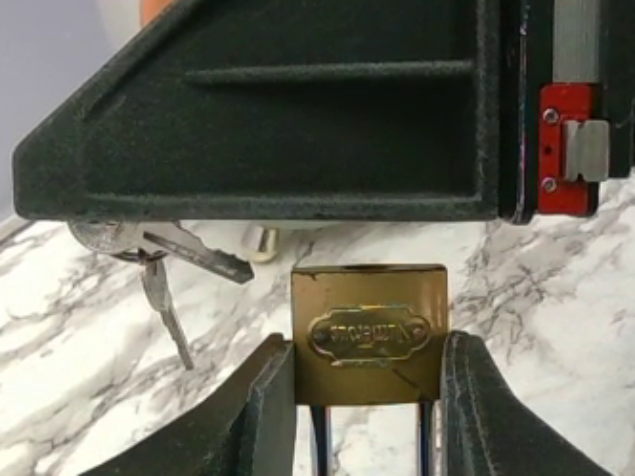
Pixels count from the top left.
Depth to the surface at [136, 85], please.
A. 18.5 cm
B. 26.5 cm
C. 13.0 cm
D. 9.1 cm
C.
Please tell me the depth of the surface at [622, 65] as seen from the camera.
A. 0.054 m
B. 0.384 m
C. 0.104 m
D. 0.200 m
C.
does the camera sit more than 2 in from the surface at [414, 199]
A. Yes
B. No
A.
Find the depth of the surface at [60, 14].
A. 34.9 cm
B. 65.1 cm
B.
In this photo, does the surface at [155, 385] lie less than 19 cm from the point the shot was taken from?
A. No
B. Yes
A.
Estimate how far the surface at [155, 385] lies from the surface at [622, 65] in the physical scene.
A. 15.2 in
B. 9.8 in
A.
